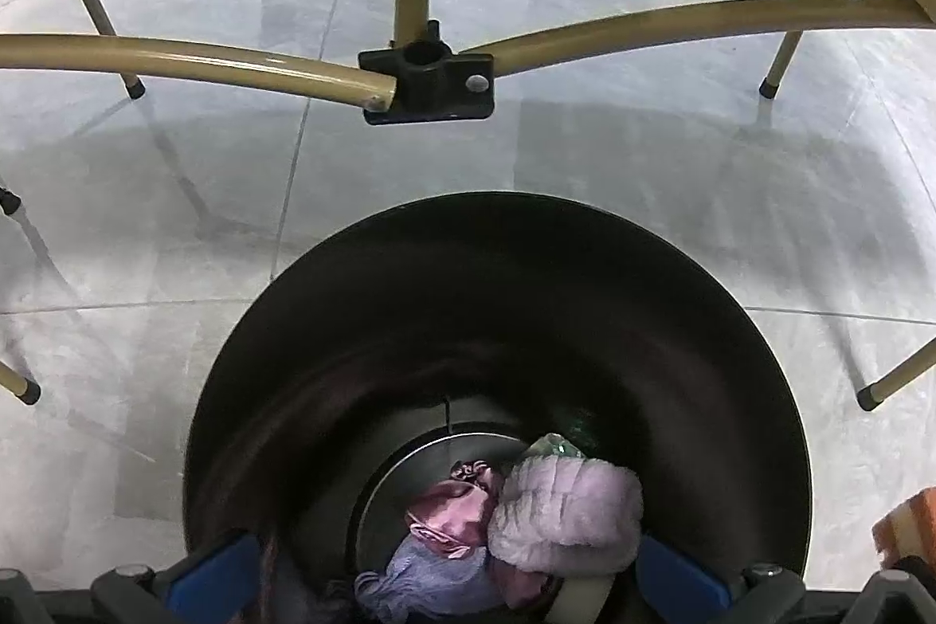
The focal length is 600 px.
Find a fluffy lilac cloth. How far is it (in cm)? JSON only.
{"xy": [568, 514], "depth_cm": 33.2}
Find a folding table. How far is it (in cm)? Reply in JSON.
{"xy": [428, 72], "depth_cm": 18.5}
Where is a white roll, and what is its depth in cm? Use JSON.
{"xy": [579, 604], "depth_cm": 36.2}
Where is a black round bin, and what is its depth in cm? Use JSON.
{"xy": [491, 271], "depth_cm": 25.4}
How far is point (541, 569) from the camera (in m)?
0.351
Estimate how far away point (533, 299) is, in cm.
26.7
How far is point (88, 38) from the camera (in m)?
0.152
